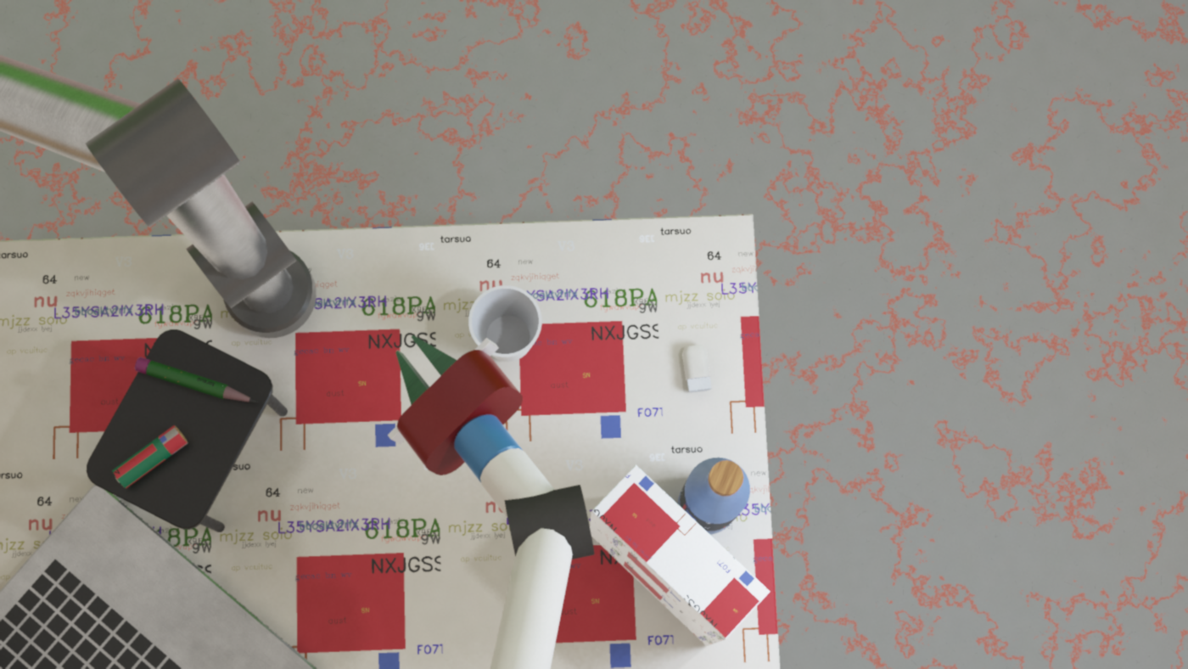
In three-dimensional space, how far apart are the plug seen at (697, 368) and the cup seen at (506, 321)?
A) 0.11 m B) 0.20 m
B)

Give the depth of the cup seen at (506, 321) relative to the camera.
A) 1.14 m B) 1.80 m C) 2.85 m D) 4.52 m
B)

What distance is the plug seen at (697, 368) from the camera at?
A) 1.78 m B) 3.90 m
A)

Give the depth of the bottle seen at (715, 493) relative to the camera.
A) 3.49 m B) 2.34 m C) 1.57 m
C)

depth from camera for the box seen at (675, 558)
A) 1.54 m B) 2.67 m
A)

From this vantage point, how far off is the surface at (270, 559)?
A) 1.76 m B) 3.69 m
A)

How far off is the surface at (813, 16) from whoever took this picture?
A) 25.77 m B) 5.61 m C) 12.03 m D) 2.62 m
D)

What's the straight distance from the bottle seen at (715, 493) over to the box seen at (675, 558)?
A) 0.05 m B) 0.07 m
B)

